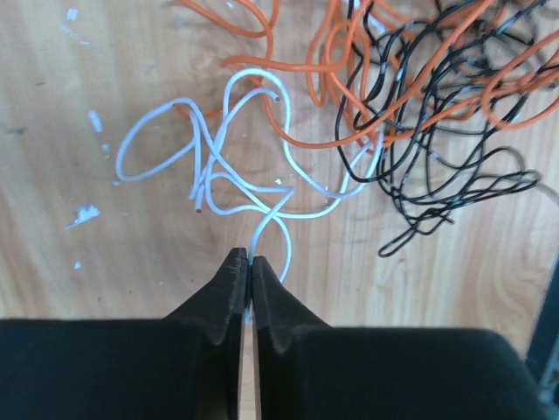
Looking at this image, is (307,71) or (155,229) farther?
(155,229)

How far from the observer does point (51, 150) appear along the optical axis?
0.147 metres

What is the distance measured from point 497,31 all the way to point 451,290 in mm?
122

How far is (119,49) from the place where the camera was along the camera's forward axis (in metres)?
0.135

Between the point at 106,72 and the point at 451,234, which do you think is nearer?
the point at 106,72

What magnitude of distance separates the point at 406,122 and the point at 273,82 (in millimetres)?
57

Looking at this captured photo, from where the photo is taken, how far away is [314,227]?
177mm

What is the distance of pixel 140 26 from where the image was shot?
0.133m

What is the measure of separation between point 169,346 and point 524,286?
0.223m

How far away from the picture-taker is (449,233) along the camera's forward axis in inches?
7.34

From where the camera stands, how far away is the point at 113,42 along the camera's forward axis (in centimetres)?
13.4

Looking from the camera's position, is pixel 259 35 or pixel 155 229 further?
pixel 155 229

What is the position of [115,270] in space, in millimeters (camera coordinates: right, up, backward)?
(-79, -29, -174)

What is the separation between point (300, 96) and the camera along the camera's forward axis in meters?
0.151

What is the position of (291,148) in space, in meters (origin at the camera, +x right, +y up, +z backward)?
(0.004, 0.026, -0.160)

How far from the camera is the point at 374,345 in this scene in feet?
0.112

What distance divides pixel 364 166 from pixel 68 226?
13.4 centimetres

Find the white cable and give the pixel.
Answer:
[210, 176]
